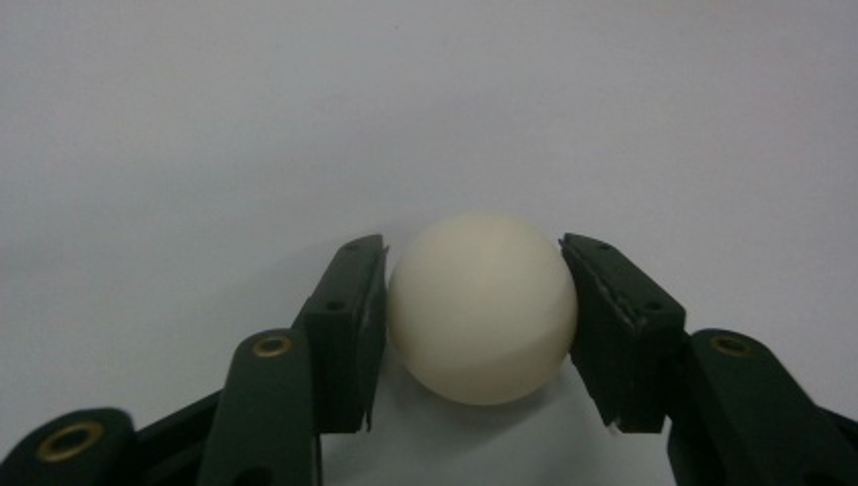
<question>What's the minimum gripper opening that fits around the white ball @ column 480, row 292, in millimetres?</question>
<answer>~34 mm.</answer>
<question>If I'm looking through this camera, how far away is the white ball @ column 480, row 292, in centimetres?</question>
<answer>~7.5 cm.</answer>
